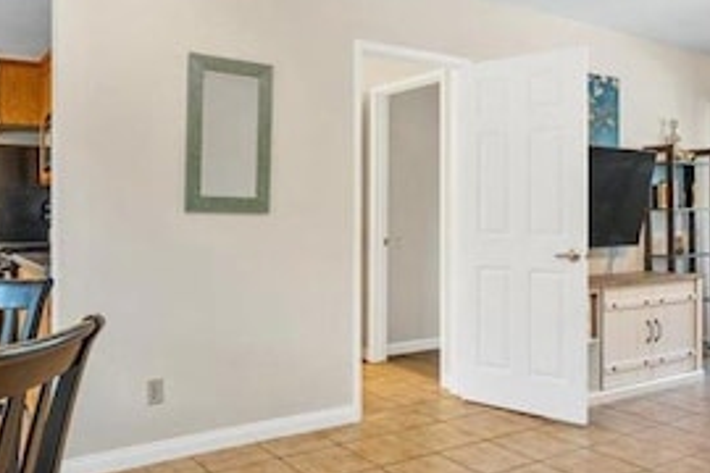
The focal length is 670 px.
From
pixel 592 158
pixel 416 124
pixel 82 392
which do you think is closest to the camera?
pixel 82 392

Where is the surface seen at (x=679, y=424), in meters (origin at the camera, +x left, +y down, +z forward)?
(-1.83, 1.06, 3.88)

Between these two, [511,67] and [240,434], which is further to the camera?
[511,67]

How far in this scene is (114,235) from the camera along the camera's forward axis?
304cm

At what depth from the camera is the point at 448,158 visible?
4.42m

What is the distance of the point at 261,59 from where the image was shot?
3427 mm

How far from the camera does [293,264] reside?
3582 mm

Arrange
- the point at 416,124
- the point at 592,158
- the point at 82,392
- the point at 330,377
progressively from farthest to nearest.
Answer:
the point at 416,124
the point at 592,158
the point at 330,377
the point at 82,392

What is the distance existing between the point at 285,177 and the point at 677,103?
3878 millimetres

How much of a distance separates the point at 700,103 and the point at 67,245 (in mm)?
5369

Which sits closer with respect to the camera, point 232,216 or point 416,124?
point 232,216

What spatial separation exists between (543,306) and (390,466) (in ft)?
4.44

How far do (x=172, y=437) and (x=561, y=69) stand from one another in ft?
9.36

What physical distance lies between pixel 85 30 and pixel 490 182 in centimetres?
244

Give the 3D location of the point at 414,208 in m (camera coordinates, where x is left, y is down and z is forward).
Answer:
(-0.51, -0.25, 5.91)

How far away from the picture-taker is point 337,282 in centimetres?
373

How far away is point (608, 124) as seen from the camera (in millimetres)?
5203

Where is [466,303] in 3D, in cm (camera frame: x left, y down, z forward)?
(-71, 42, 431)

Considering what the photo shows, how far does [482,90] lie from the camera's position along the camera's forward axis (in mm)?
4177

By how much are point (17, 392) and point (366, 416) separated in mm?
3044

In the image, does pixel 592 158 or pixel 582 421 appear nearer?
pixel 582 421

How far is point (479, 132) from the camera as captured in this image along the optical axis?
4.20m

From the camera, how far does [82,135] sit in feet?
9.69
